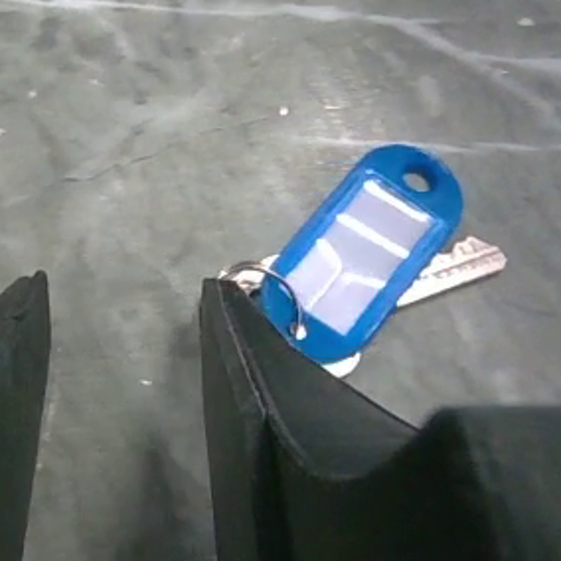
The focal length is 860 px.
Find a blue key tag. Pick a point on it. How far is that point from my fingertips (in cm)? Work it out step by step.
Where the fingertips would meet: pixel (126, 299), depth ≈ 14.9 cm
Blue key tag: pixel (356, 255), depth ≈ 15.6 cm
Ahead = object depth - fingertip depth = 15.6 - 14.9 = 0.7 cm
Right of the fingertips ≈ 4.2 cm
Down from the fingertips ≈ -0.7 cm
Straight-line distance = sqrt(ahead^2 + right^2 + down^2) = sqrt(0.7^2 + 4.2^2 + (-0.7)^2) = 4.3 cm
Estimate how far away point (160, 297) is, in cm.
15.8
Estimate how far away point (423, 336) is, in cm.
15.6
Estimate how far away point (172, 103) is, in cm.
17.3
